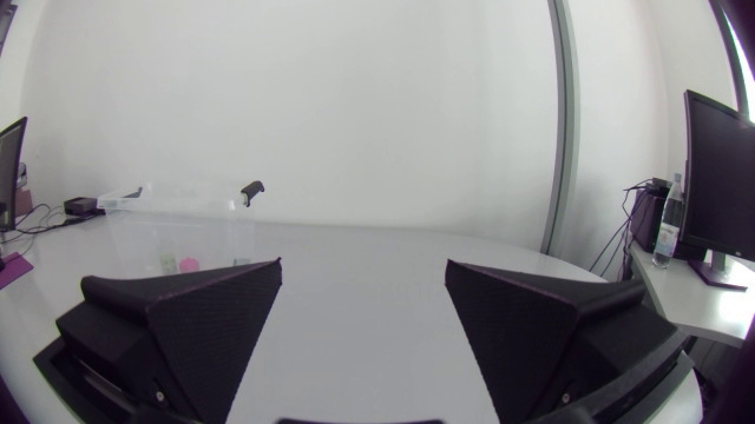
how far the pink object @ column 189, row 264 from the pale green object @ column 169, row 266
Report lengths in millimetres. 44
